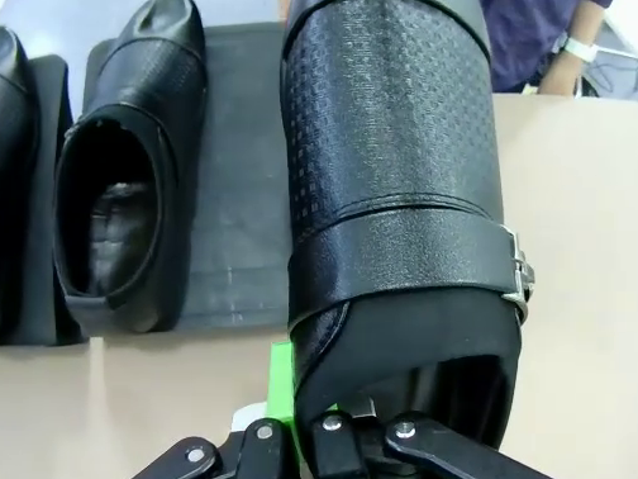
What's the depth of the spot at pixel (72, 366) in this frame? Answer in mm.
338 mm
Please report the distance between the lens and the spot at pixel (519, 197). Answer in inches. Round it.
18 in
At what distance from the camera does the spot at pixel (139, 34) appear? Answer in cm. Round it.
30 cm
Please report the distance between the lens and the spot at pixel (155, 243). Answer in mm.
243 mm
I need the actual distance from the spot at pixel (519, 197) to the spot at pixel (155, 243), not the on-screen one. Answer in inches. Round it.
15 in
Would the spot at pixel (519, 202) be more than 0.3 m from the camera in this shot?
Yes
